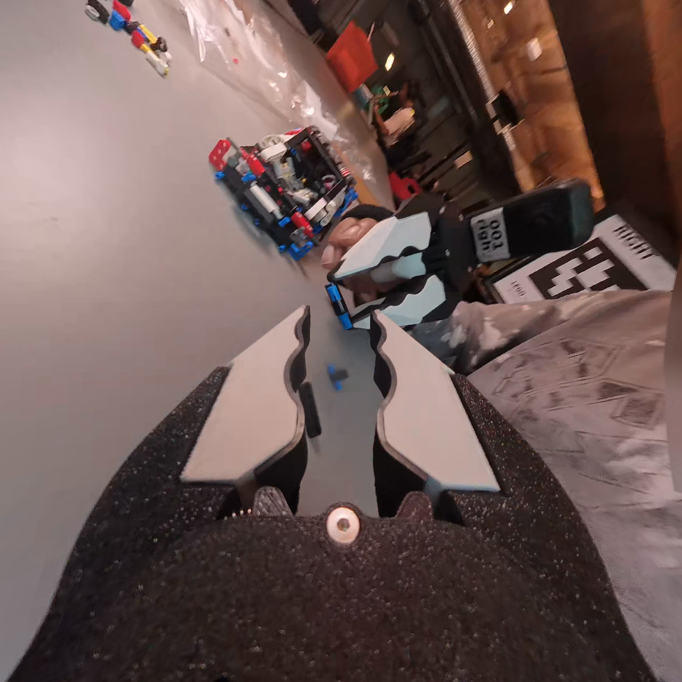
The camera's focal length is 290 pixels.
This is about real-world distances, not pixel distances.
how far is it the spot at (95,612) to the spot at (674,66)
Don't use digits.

Four thousand eight hundred forty-five millimetres.

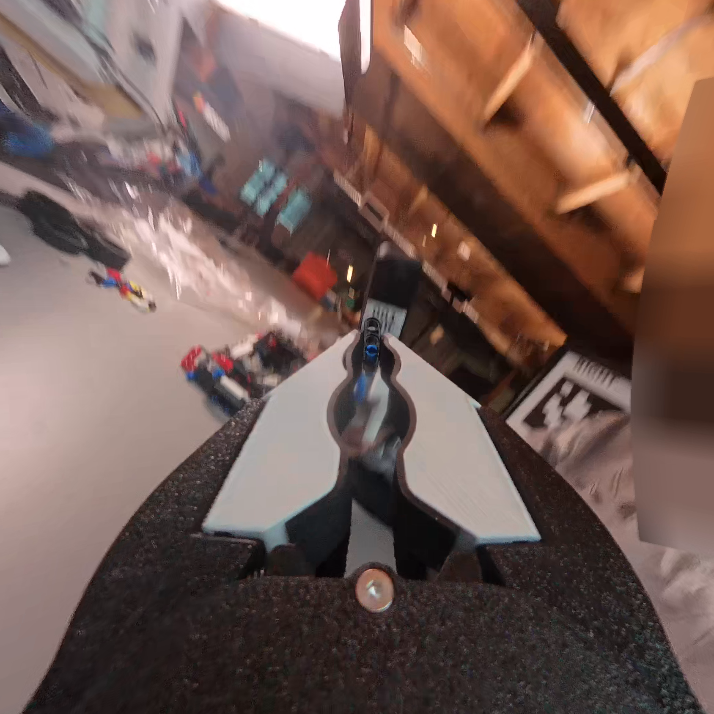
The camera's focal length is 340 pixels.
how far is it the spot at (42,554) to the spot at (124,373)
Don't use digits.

One hundred sixty-one millimetres.

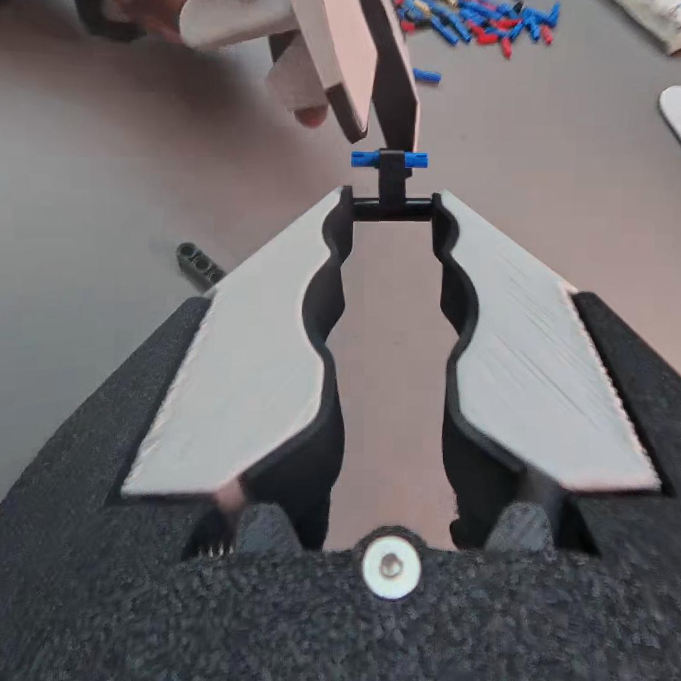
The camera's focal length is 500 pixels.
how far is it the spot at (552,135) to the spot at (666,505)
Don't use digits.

Two hundred seventy-two millimetres.

